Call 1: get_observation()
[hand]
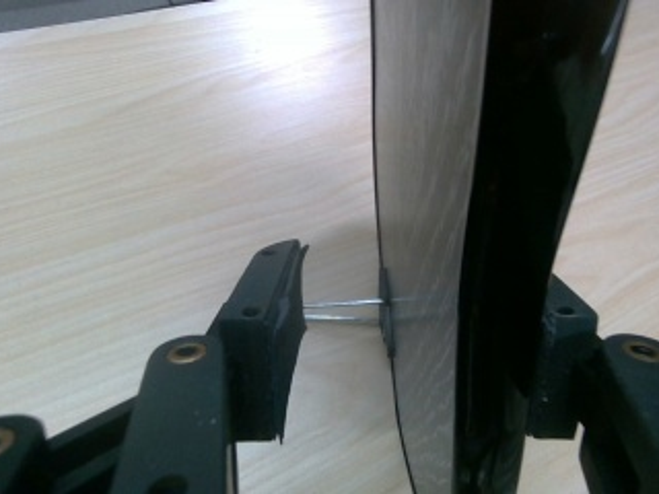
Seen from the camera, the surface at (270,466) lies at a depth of 21.7 centimetres.
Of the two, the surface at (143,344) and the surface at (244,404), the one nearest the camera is the surface at (244,404).
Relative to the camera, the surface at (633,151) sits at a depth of 35.1 centimetres.
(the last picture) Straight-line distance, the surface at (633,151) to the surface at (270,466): 35.7 centimetres.
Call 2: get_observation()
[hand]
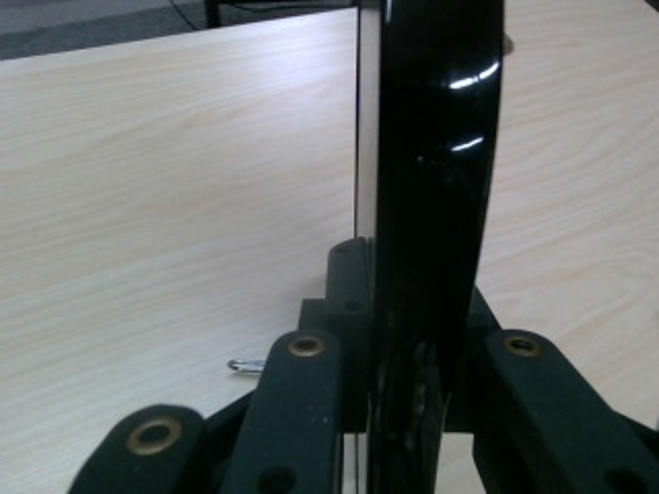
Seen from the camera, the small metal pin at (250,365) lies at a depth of 27.0 centimetres.
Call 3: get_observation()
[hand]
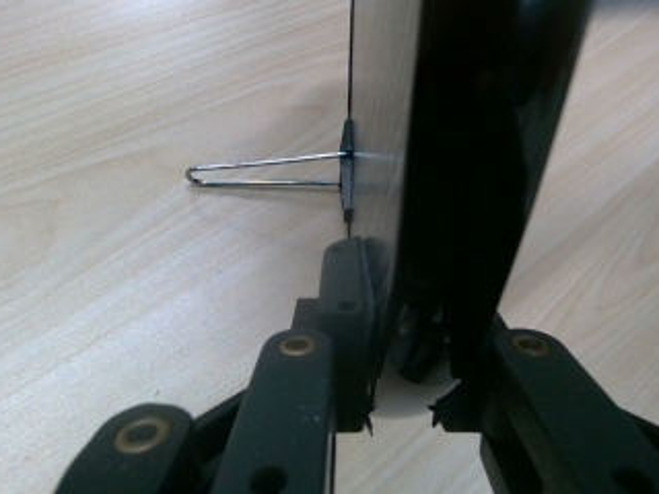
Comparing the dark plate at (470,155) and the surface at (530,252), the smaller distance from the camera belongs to the dark plate at (470,155).
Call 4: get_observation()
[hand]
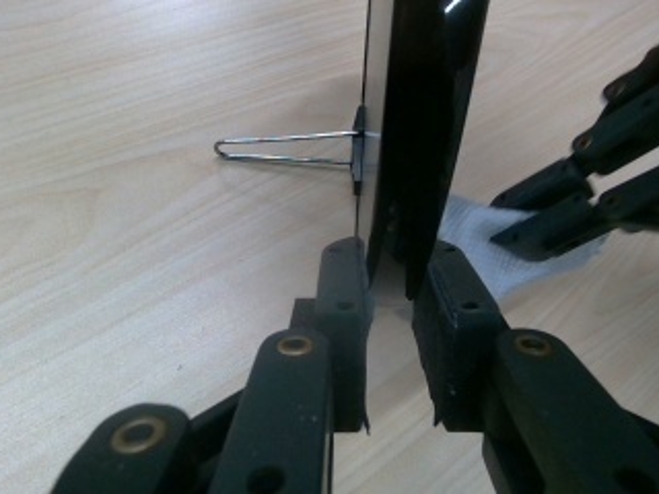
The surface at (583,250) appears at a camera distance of 18.6 centimetres.
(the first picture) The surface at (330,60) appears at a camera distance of 37.0 centimetres.
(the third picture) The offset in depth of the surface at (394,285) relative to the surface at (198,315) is -12.6 centimetres.
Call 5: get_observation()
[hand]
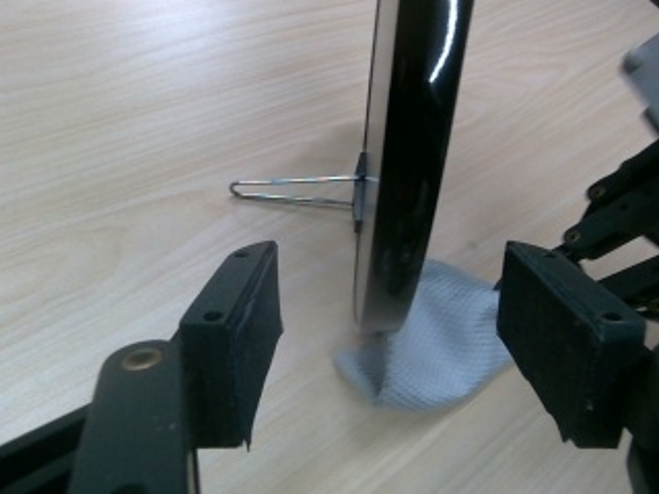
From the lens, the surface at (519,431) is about 22.4 centimetres away.
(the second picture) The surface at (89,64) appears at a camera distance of 37.5 centimetres.
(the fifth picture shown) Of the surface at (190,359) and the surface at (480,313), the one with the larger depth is the surface at (480,313).
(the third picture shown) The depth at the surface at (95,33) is 22.7 centimetres.
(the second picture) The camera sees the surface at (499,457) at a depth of 6.9 centimetres.
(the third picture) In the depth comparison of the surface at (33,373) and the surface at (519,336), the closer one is the surface at (519,336).
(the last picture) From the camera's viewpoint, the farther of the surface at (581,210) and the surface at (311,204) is the surface at (581,210).
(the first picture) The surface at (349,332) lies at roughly 25.4 centimetres from the camera.
